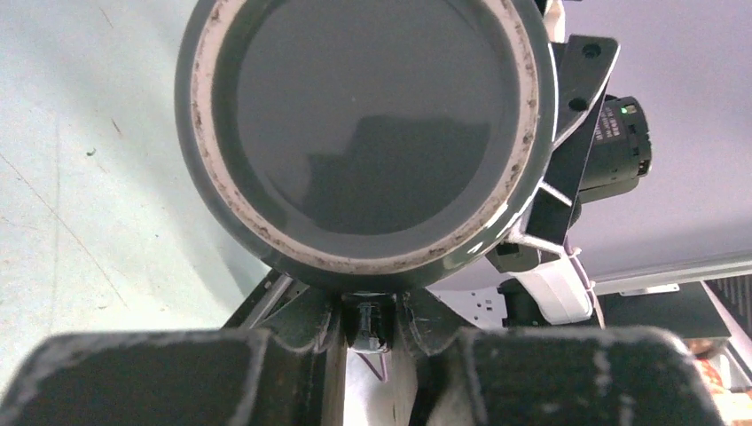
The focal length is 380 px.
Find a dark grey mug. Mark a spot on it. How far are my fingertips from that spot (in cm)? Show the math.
Where the fingertips would meet: at (374, 260), depth ≈ 14.9 cm
Dark grey mug: at (366, 106), depth ≈ 8.2 cm
Ahead = object depth - fingertip depth = 8.2 - 14.9 = -6.7 cm
Right of the fingertips ≈ -0.1 cm
Down from the fingertips ≈ -4.1 cm
Straight-line distance = √(ahead² + right² + down²) = √((-6.7)² + (-0.1)² + (-4.1)²) = 7.9 cm
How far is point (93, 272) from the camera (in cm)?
37.0
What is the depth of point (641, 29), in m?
0.63
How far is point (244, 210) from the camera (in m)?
0.08
